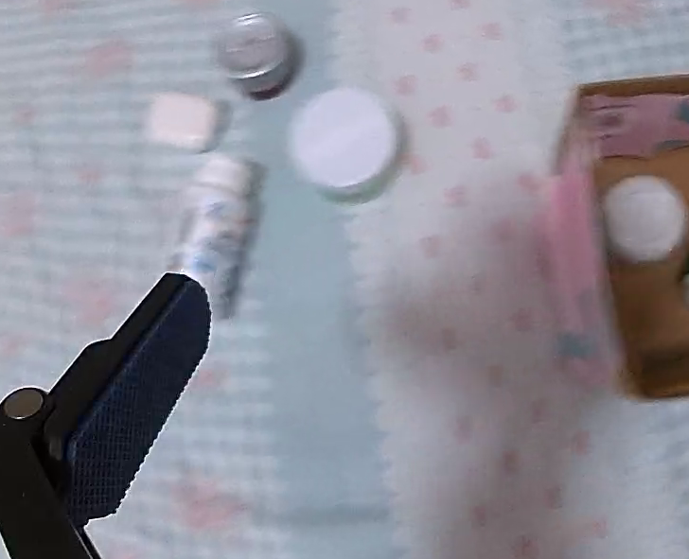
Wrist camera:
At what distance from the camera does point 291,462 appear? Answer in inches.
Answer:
15.4
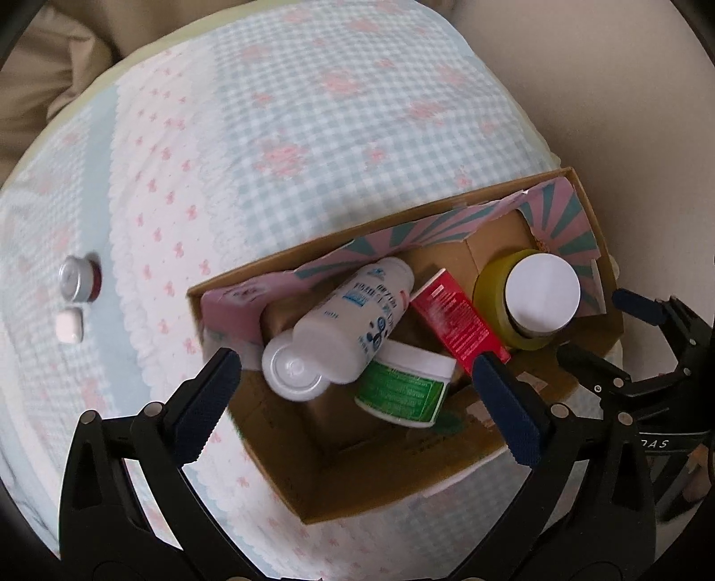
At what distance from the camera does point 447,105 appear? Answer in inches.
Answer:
11.4
